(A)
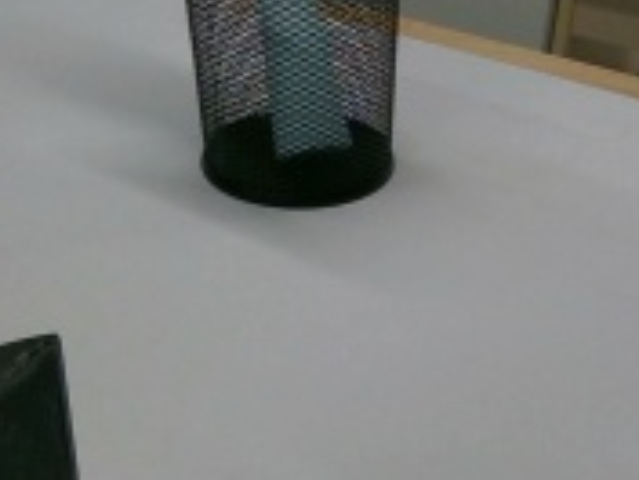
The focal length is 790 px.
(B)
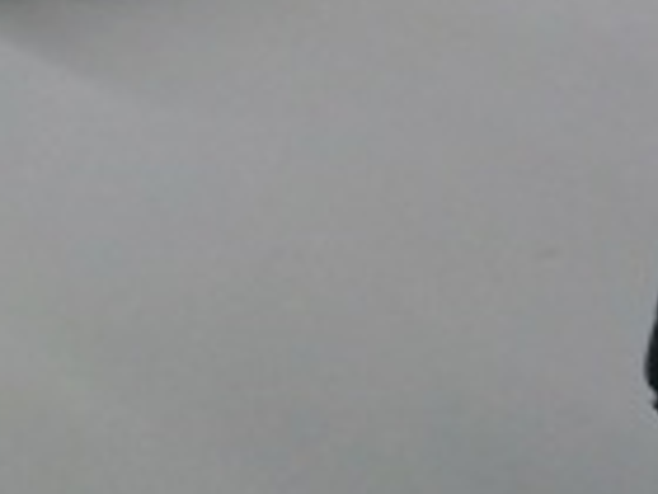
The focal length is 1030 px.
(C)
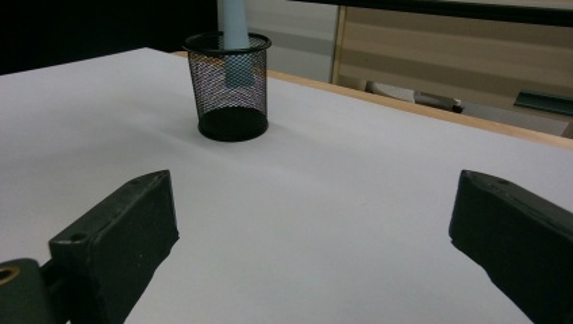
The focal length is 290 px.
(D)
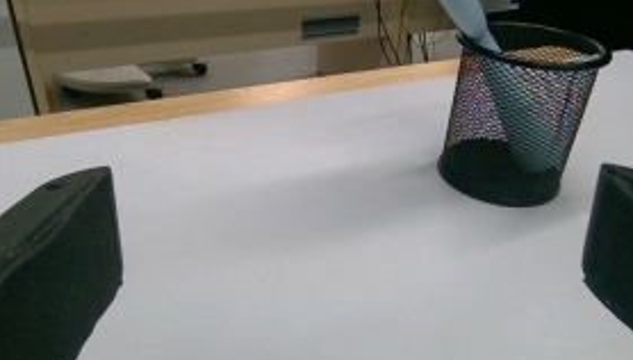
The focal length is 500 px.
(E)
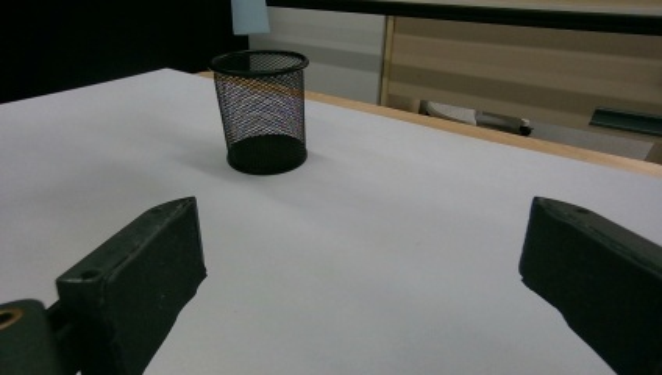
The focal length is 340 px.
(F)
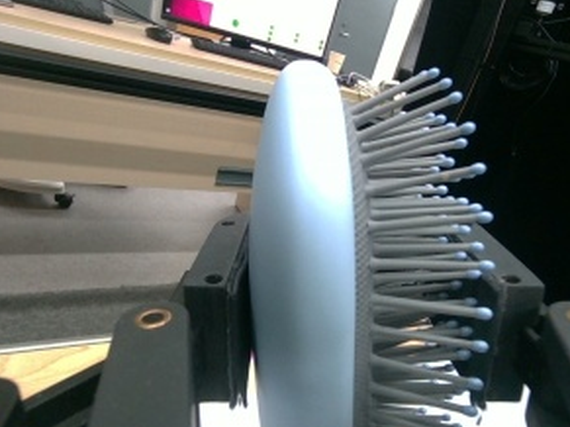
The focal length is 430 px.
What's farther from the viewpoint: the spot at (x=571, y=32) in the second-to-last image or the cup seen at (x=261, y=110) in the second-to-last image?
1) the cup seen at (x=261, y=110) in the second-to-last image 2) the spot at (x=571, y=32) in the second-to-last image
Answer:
2
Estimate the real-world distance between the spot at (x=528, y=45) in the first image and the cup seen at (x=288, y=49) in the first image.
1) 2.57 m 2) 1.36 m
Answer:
2
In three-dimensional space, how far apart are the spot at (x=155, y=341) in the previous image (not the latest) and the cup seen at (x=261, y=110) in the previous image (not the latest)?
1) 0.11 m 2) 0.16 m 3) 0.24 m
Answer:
3
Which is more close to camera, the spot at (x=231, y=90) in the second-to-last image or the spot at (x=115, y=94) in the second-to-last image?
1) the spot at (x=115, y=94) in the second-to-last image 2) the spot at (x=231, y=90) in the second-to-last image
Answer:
2
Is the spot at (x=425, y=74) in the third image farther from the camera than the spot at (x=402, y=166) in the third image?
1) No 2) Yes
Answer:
2
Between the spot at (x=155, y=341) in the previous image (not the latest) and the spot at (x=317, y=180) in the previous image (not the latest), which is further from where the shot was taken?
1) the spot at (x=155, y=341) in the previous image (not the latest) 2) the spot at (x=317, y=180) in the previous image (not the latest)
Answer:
2
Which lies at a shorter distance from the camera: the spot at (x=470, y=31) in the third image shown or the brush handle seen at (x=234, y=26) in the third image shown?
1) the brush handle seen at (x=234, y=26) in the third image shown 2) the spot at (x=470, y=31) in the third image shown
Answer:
1
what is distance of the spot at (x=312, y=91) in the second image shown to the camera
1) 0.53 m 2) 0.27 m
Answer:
2
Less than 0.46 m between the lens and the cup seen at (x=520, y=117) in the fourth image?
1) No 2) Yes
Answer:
2
